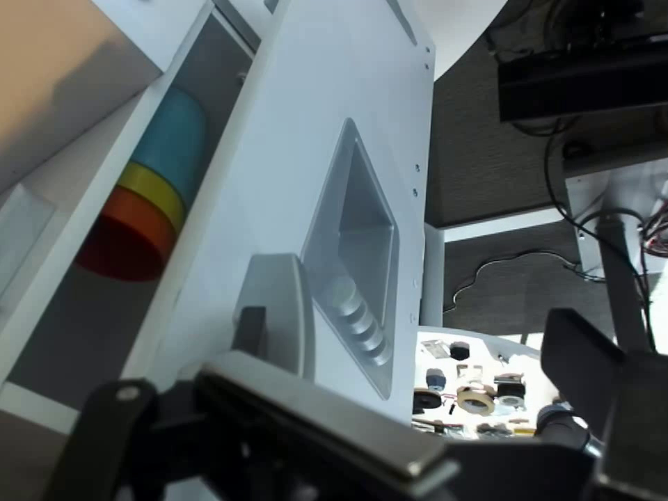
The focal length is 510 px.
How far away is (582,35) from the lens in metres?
1.349

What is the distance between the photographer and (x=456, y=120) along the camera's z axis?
1632mm

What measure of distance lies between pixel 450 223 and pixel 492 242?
0.615 feet

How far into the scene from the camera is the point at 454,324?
253.8cm

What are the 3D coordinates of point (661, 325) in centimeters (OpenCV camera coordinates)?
(128.8, 29.8, 207.2)

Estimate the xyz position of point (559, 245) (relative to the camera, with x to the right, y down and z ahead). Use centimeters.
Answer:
(85.6, -2.0, 198.8)

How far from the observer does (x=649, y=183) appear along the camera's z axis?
60.27 inches

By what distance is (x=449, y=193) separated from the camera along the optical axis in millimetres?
1883

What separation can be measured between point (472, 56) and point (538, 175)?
0.504 m

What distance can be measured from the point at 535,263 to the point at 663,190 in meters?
0.621

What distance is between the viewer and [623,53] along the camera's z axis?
1.238 m

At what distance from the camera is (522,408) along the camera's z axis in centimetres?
153.8

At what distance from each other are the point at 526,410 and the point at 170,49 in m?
1.552

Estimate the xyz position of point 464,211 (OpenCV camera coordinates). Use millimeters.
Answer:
(490, -146, 1949)

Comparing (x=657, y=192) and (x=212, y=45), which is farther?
(x=657, y=192)

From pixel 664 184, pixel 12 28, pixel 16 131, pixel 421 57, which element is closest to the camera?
pixel 12 28

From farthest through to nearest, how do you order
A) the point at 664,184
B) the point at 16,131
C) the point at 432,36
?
the point at 664,184 → the point at 432,36 → the point at 16,131

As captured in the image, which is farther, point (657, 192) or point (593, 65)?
point (657, 192)

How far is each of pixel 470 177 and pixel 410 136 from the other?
4.583ft

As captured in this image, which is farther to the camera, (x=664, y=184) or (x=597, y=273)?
(x=597, y=273)

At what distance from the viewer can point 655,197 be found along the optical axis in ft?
5.134

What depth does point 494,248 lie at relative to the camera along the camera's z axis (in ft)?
6.766

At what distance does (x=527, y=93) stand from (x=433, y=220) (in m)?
0.817
